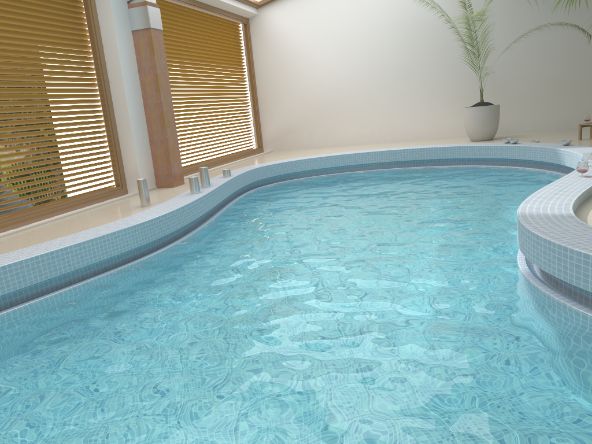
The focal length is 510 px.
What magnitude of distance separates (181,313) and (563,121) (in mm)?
9493

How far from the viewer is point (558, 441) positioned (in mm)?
1764

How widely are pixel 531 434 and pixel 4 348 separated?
2.80 metres

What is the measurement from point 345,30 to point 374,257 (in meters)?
8.21

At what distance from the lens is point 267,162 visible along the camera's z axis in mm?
9739

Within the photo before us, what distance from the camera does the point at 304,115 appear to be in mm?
11671

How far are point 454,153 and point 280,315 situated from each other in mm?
6300

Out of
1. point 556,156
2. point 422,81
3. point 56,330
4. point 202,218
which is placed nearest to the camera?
point 56,330

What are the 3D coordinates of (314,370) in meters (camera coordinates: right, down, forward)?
(0.09, 0.70, 2.40)

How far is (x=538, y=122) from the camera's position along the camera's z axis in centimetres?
1027

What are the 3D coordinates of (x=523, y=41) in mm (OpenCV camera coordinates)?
(4446, -3531, 10019)

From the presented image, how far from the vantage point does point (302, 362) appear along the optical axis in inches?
98.1

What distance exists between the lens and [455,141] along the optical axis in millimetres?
10003

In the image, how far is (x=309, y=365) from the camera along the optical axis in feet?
8.06

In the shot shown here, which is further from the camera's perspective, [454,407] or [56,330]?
[56,330]

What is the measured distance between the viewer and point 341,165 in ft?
29.6

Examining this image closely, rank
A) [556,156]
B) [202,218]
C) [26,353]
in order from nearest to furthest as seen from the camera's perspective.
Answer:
[26,353] → [202,218] → [556,156]

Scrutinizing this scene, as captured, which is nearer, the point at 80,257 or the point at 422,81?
the point at 80,257

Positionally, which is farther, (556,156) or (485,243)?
(556,156)

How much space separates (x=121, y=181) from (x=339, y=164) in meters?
3.74

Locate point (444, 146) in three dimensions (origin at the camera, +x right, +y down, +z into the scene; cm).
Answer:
(248, -126, 858)

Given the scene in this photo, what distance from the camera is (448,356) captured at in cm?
240

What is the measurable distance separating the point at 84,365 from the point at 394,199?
4.40 metres
